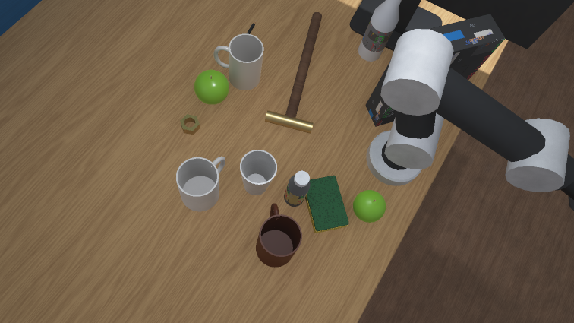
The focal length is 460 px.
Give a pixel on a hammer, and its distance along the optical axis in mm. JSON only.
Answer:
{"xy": [298, 84], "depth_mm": 1102}

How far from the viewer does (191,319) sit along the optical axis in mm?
896

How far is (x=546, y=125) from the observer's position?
0.87m

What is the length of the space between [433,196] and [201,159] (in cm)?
145.4

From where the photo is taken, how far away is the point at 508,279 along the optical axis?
6.527ft

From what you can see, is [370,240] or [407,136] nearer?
[407,136]

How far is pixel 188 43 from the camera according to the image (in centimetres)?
113.9

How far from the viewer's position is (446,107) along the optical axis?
78.8 centimetres

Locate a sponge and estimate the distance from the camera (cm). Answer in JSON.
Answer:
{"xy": [326, 204], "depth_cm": 99.4}

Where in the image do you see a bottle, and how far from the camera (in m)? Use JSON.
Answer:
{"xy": [297, 188], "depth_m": 0.922}

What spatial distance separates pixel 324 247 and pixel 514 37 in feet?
2.19

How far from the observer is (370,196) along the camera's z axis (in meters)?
0.97

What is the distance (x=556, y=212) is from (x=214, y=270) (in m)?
1.85

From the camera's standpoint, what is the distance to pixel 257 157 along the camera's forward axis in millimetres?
962

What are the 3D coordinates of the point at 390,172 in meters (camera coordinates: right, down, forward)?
(0.232, 0.024, 1.032)

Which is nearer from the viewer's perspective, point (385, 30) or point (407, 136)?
point (407, 136)

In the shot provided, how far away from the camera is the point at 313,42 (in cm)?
115.9

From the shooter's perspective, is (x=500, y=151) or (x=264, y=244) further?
(x=264, y=244)

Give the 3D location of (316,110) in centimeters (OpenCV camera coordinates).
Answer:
(7.0, -12.2, 111.0)

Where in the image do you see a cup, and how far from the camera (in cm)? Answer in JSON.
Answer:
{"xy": [257, 171], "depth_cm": 101.5}

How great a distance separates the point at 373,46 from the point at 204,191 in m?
0.54
